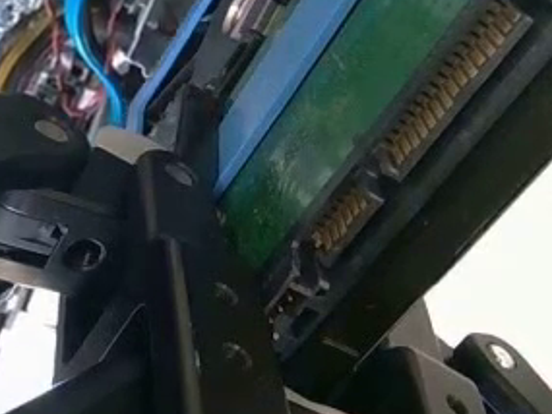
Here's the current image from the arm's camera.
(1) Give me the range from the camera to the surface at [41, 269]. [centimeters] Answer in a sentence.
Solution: Looking through the camera, the surface at [41, 269] is about 11 cm away.
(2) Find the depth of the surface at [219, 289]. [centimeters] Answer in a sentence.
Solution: The camera sees the surface at [219, 289] at a depth of 9 cm.
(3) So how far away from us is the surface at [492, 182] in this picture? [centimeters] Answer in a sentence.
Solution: The range from the camera to the surface at [492, 182] is 10 cm.
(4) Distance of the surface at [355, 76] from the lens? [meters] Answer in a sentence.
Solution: The surface at [355, 76] appears at a camera distance of 0.11 m.
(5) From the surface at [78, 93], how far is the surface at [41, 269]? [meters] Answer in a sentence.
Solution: The surface at [78, 93] and the surface at [41, 269] sit about 0.24 m from each other.
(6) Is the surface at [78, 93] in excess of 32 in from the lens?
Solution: No
